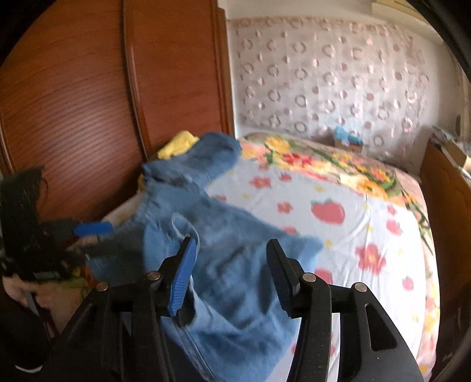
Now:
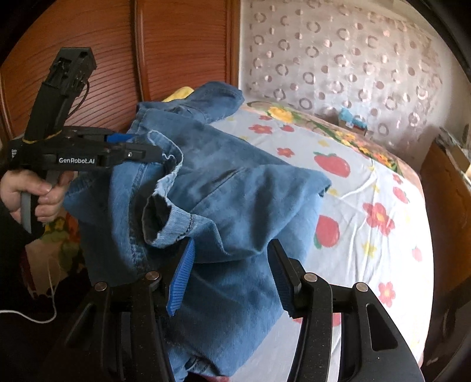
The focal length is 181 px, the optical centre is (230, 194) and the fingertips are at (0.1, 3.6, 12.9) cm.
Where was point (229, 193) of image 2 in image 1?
[239, 270]
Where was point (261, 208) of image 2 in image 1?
[264, 281]
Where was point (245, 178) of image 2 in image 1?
[250, 258]
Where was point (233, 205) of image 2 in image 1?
[243, 280]
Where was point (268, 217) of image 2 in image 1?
[271, 288]
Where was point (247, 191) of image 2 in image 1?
[253, 268]
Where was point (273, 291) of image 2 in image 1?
[275, 342]
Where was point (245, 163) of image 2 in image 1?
[250, 237]
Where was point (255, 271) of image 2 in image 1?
[262, 329]
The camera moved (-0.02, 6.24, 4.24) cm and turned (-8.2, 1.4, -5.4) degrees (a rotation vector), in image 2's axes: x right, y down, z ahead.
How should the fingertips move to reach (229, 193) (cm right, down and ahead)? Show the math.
In image 1: (239, 270)
Lens distortion: too large to triangulate
Depth ≈ 16.4 cm
Right of the camera = (x - centre x) × depth / focal length = (229 - 230) × 16.4 / 181 = -0.1 cm
Down from the camera = (y - centre y) × depth / focal length = (193 - 194) × 16.4 / 181 = -0.1 cm
Offset = (right, down, depth) - fingertips = (-0.1, -0.1, 16.4) - (0.1, 3.6, 12.9) = (-0.2, -3.7, 3.5) cm
Between the fingers? no
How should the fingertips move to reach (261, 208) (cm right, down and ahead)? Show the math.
In image 1: (264, 281)
Lens distortion: too large to triangulate
Depth ≈ 15.3 cm
Right of the camera = (x - centre x) × depth / focal length = (261 - 230) × 15.3 / 181 = 2.6 cm
Down from the camera = (y - centre y) × depth / focal length = (208 - 194) × 15.3 / 181 = 1.2 cm
Offset = (right, down, depth) - fingertips = (2.6, 1.2, 15.3) - (0.1, 3.6, 12.9) = (2.5, -2.4, 2.4) cm
Between the fingers? no
